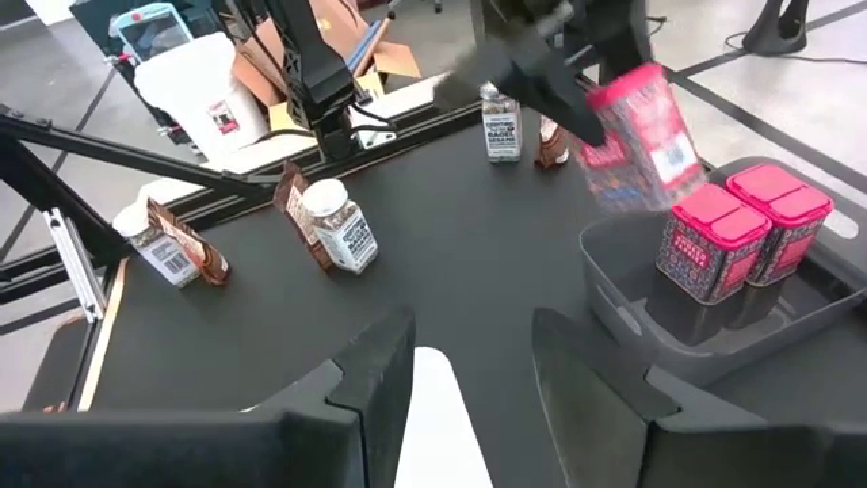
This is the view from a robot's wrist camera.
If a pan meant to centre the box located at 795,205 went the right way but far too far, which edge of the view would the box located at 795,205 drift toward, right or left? Left
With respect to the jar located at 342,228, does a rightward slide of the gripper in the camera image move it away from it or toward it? Away from it
